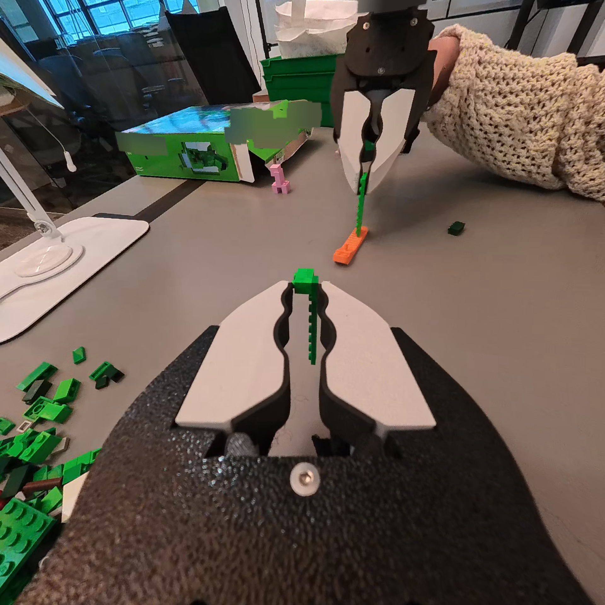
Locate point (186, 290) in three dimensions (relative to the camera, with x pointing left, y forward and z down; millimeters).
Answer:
(123, 269, -12)

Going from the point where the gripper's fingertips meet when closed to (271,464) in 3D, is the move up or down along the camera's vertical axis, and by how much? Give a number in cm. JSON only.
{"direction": "down", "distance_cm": 4.2}

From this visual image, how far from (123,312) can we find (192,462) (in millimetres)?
257

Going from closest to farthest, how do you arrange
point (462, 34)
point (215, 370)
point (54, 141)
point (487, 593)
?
point (487, 593), point (215, 370), point (462, 34), point (54, 141)

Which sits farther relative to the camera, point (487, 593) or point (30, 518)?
point (30, 518)

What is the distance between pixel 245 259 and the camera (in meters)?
0.295

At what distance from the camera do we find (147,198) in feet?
1.468

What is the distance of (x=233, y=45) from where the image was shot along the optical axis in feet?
4.195

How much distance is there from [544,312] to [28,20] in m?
6.110

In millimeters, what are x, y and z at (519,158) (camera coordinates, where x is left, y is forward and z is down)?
(-253, 297, -169)

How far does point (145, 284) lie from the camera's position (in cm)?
28.6

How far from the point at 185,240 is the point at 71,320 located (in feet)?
0.498

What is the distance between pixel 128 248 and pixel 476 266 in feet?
1.360

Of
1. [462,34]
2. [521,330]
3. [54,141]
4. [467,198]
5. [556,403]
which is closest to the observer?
[556,403]

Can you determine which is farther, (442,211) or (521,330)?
(442,211)

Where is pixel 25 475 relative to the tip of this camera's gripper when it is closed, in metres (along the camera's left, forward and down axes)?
(0.173, 0.014, 0.117)

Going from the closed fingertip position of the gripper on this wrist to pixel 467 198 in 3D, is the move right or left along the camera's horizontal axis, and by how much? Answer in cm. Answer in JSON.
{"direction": "right", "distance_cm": 21.3}

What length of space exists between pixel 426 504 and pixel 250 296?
22.4 centimetres

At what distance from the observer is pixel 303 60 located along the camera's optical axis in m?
0.542

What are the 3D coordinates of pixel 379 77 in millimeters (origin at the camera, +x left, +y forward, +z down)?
(-71, 233, -207)

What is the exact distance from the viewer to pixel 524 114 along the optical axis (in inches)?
10.69

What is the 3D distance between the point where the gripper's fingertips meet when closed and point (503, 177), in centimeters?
38.8

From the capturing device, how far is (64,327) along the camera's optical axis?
0.830ft

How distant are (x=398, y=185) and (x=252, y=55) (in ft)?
14.240

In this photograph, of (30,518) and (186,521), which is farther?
(30,518)

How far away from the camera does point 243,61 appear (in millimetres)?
1332

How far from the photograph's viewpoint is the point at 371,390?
7.1cm
